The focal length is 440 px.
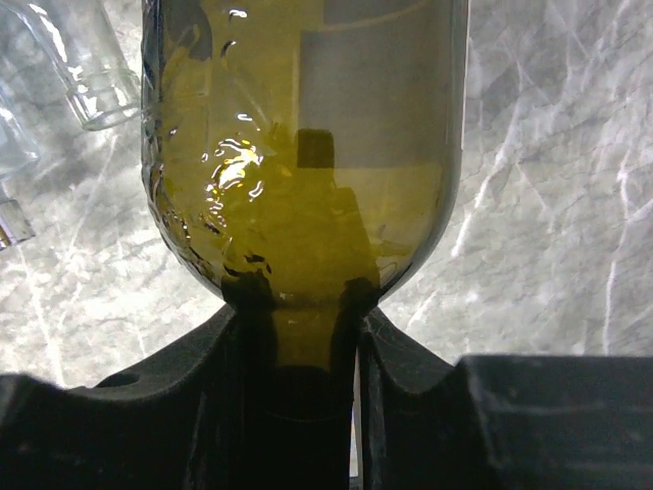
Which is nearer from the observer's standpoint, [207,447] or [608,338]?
[207,447]

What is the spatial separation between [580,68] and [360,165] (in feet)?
0.495

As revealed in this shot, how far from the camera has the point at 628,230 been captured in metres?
0.214

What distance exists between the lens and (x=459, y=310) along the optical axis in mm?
247

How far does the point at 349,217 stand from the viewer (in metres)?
0.104

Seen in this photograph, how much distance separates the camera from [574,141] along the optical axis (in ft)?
0.670

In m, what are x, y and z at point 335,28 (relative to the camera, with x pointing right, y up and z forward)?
(0.002, 0.046, 0.094)

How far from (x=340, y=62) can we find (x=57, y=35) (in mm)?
144

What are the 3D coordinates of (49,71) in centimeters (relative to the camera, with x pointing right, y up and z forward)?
(-15.1, 9.4, 23.8)

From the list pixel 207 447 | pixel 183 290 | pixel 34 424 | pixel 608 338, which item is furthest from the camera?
pixel 183 290

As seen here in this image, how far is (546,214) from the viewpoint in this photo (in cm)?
21.9

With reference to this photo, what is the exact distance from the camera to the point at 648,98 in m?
0.193

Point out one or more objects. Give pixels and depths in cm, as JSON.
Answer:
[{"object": "shoulder", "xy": [385, 240], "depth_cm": 10.7}]

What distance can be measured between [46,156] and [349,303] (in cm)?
23.5

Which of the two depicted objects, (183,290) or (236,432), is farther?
(183,290)

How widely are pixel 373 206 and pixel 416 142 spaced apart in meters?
0.018

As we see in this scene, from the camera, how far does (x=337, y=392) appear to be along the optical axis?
12.0 cm

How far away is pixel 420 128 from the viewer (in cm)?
10.4
